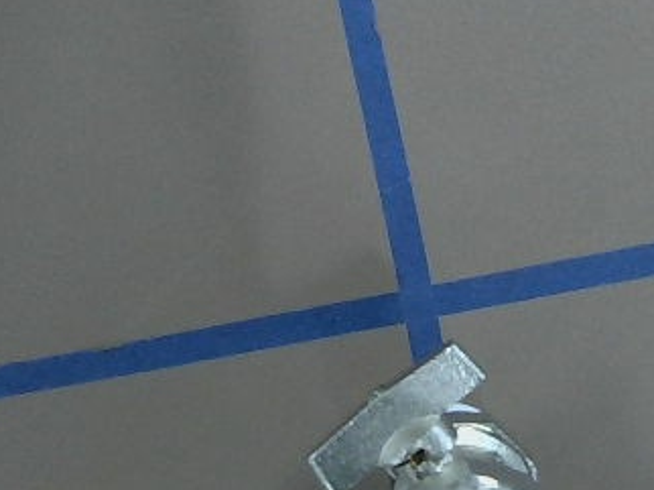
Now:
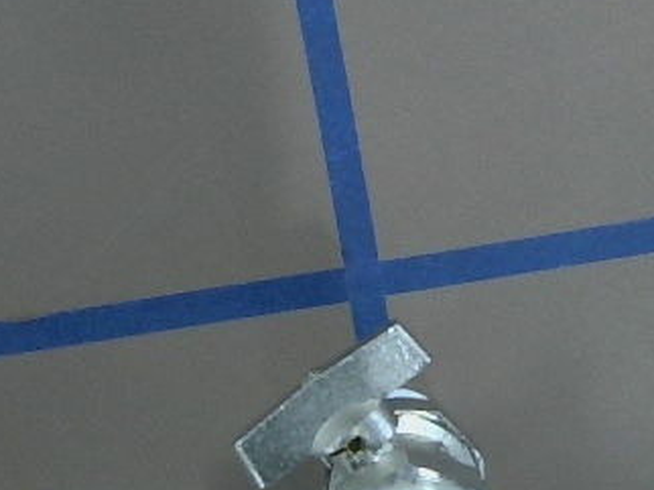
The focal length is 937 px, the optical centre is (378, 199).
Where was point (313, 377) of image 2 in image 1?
[378, 394]
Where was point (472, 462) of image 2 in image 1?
[525, 470]
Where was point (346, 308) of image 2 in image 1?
[402, 329]
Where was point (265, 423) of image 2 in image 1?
[335, 438]
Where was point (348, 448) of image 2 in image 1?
[412, 459]
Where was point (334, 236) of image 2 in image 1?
[389, 263]
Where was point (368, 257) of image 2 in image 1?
[421, 281]
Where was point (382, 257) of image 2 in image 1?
[435, 280]
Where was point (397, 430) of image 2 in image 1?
[456, 442]
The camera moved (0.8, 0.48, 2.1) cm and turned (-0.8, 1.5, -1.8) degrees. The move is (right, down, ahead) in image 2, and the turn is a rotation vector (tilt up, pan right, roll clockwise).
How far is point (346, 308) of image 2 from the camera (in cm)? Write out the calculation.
Same point in image 1: (402, 329)
Lens distortion: small
Without the rotation = (402, 329) rotated by (0.8, -1.5, 1.8) degrees = (374, 316)
Shift in x = 374 − 346 = 28 px
Pixels from centre = 374 − 378 = -4 px
Depth = (focal length × move right − pixels from centre × move ahead) / shift = (937 × 0.8 − (-4) × 2.1) / 28 = (749.6 − (-8.4)) / 28 = 758 / 28 = 27.1 cm
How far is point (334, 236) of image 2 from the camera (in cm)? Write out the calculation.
Same point in image 1: (389, 263)
Lens distortion: small
Without the rotation = (389, 263) rotated by (0.8, -1.5, 1.8) degrees = (363, 250)
Shift in x = 363 − 334 = 29 px
Pixels from centre = 363 − 378 = -15 px
Depth = (focal length × move right − pixels from centre × move ahead) / shift = (937 × 0.8 − (-15) × 2.1) / 29 = (749.6 − (-31.5)) / 29 = 781.1 / 29 = 26.9 cm
